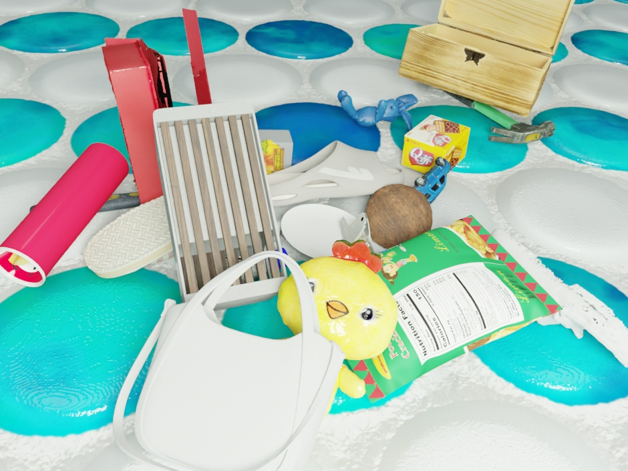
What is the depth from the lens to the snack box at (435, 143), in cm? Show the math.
Opposite edges: (403, 142), (468, 142)
Real size parallel to the image plane ≈ 11.6 cm
Size in the image = 468 - 403 = 65 px
Focal length ≈ 610 px
Depth = focal length * real size / size in the image = 610 * 11.6 / 65 = 108.9 cm
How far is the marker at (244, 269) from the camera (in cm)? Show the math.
Opposite edges: (201, 280), (279, 287)
Real size parallel to the image plane ≈ 10.4 cm
Size in the image = sqrt((279 - 201)^2 + (287 - 280)^2) = 78 px
Depth = focal length * real size / size in the image = 610 * 10.4 / 78 = 81.3 cm
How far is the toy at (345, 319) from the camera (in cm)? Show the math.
Opposite edges: (279, 288), (364, 390)
Real size parallel to the image plane ≈ 14.6 cm
Size in the image = sqrt((364 - 279)^2 + (390 - 288)^2) = 133 px
Depth = focal length * real size / size in the image = 610 * 14.6 / 133 = 67.0 cm
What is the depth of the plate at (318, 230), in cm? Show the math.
Opposite edges: (281, 218), (356, 218)
Real size parallel to the image plane ≈ 10.9 cm
Size in the image = 356 - 281 = 75 px
Depth = focal length * real size / size in the image = 610 * 10.9 / 75 = 88.7 cm
